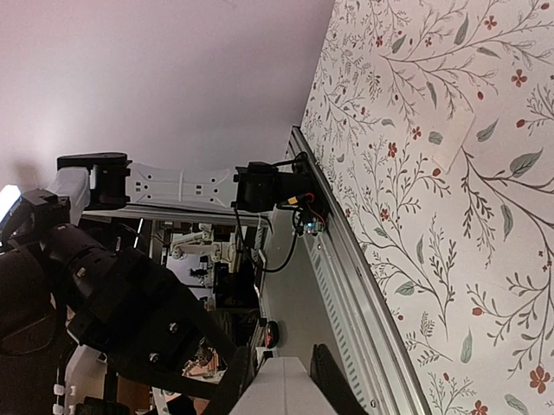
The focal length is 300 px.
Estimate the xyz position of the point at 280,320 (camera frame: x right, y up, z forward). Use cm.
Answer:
(0.4, -28.9, 71.1)

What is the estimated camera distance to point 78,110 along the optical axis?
1.902 ft

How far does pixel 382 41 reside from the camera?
0.34 metres

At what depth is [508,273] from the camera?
0.543 feet

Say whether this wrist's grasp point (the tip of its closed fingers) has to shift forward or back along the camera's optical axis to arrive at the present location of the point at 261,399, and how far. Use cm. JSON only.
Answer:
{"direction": "back", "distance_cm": 3.1}

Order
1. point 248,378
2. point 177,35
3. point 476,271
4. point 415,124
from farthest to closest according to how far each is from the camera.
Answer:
point 177,35 > point 415,124 > point 476,271 > point 248,378

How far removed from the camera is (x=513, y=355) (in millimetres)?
145

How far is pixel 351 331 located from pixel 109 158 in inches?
17.79

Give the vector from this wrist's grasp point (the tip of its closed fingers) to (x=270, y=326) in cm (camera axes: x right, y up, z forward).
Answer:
(-2.1, -25.4, 61.9)

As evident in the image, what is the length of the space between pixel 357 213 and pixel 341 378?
0.34 m

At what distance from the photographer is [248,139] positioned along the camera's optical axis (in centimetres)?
71.7

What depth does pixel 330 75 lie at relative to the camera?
514mm

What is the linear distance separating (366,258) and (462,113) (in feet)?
0.71

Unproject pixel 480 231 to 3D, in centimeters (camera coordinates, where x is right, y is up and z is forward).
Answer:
(16.1, -2.0, 19.7)

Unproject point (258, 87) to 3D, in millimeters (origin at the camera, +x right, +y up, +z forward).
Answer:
(-45, 270, 637)

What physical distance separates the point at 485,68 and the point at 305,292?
0.48 m

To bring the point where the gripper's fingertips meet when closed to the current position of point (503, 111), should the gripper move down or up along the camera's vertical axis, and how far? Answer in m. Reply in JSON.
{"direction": "up", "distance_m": 0.125}

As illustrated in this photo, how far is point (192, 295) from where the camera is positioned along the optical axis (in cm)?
15.6

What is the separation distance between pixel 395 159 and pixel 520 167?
0.17m

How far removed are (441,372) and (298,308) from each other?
399 mm

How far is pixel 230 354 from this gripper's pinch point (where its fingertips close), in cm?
6.3

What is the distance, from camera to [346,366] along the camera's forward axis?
37.2cm

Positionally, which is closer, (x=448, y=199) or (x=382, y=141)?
(x=448, y=199)

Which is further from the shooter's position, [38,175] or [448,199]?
[38,175]

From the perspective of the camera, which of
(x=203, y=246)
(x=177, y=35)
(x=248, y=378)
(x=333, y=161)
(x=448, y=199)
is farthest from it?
(x=203, y=246)

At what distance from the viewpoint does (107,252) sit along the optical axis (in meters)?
0.19

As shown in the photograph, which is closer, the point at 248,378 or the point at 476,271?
the point at 248,378
